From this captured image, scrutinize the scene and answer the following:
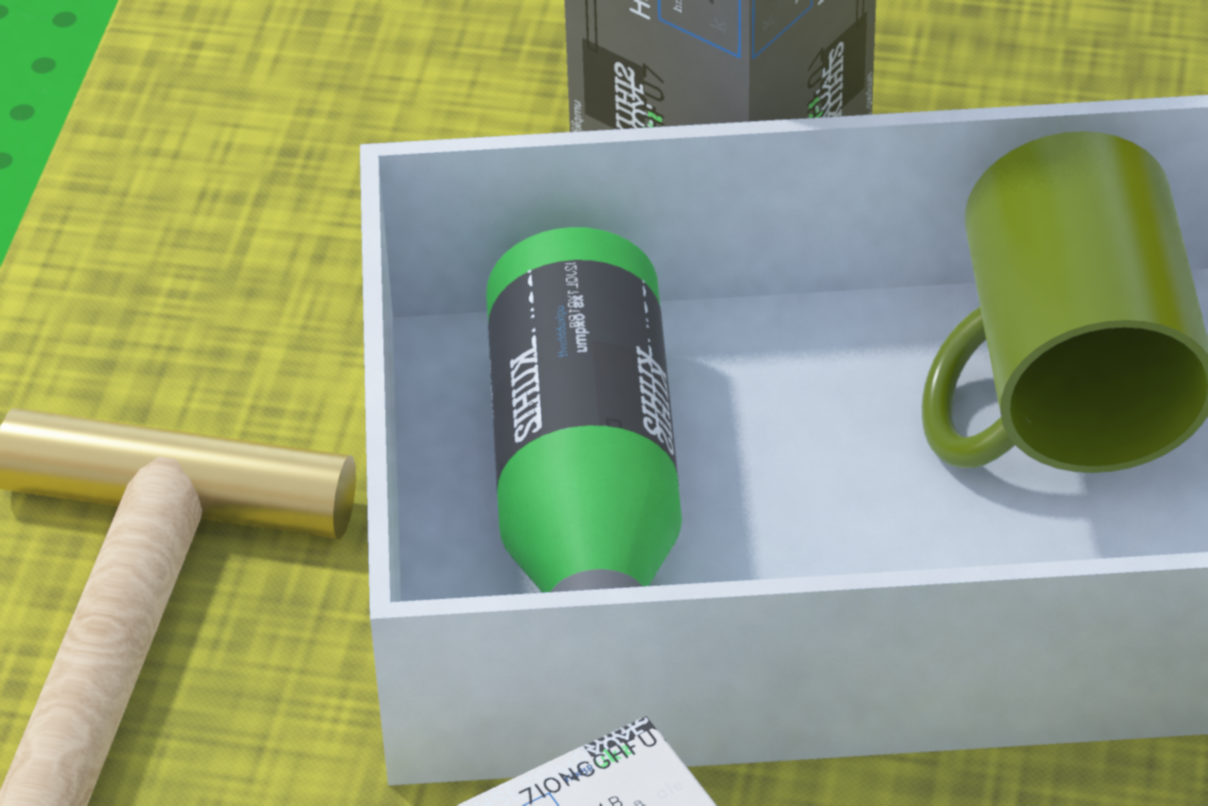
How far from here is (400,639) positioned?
3.426 feet

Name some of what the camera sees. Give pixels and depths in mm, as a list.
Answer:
- mug [1061, 278]: 1113 mm

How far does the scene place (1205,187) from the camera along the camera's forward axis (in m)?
1.204

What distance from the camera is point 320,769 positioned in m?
1.095

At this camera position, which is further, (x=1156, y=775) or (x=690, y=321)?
(x=690, y=321)

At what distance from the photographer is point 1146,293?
1.106 meters

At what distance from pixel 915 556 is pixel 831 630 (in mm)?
99

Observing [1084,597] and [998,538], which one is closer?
[1084,597]

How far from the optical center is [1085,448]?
1.146 metres

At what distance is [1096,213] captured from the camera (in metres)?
1.128

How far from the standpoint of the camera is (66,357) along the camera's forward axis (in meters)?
1.219

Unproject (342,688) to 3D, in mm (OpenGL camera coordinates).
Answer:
(-79, -86, -1117)

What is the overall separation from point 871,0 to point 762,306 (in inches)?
4.23

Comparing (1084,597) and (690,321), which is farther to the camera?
(690,321)

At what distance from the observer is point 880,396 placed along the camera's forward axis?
119.3 cm

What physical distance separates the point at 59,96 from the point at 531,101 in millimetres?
1372

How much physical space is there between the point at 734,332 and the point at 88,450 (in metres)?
0.216

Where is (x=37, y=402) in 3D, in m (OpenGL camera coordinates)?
(-0.185, 0.000, -1.205)
